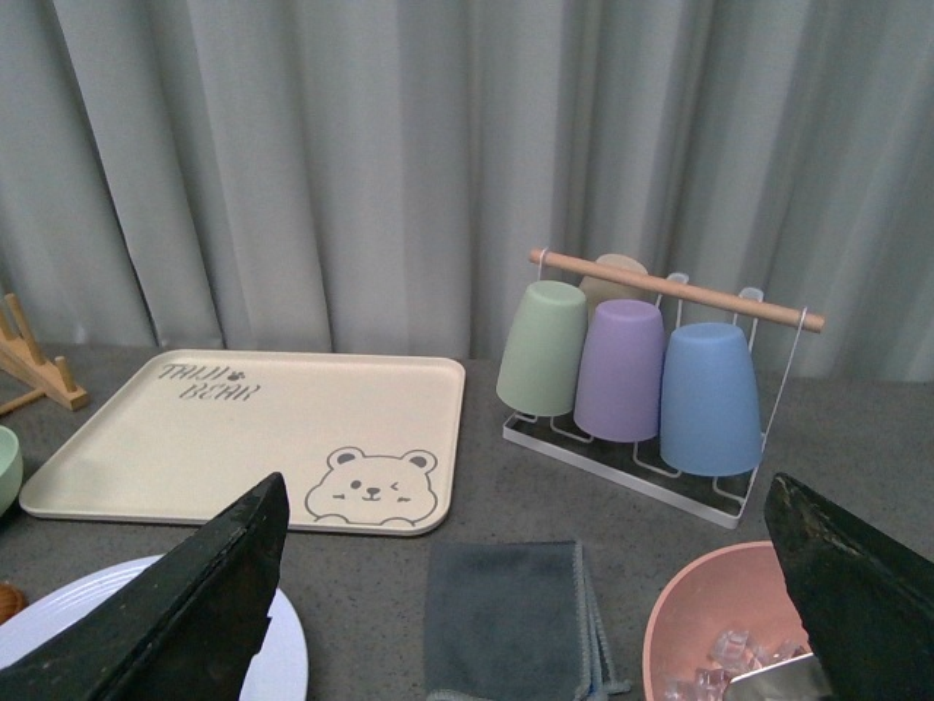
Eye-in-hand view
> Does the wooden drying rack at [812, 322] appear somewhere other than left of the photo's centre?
Yes.
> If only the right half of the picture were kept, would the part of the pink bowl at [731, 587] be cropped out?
No.
